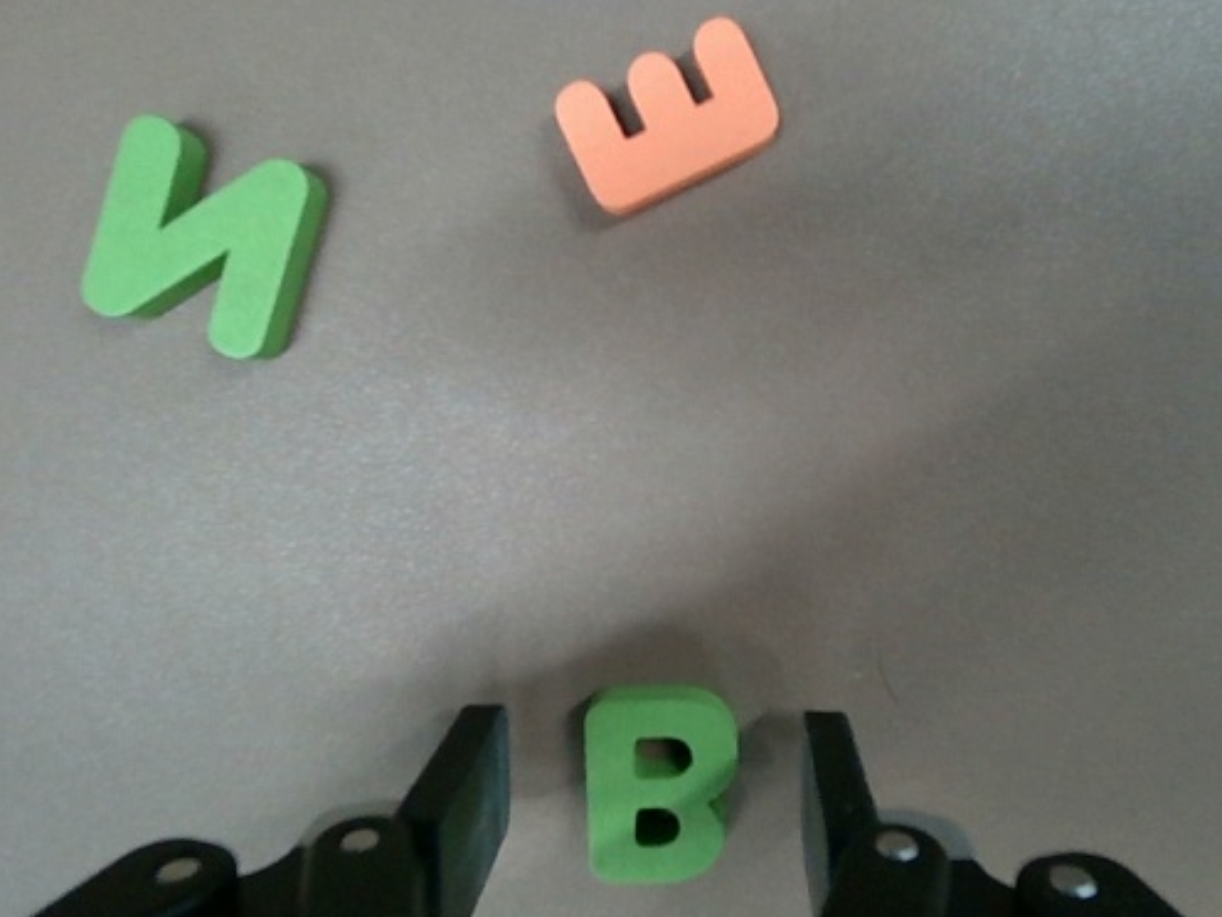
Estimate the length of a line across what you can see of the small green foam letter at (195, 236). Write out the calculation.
Real size: about 3.1 cm
Edge pixels: (104, 207), (306, 273)
Size in the image = sqrt((306 - 104)^2 + (273 - 207)^2) = 213 px
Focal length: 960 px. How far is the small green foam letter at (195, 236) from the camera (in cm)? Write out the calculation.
Depth = focal length * real size / size in the image = 960 * 3.1 / 213 = 14.0 cm
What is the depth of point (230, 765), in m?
0.16
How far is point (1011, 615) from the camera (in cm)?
16.2
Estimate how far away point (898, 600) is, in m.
0.16
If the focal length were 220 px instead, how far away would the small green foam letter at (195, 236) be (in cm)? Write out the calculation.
Depth = focal length * real size / size in the image = 220 * 3.1 / 213 = 3.2 cm
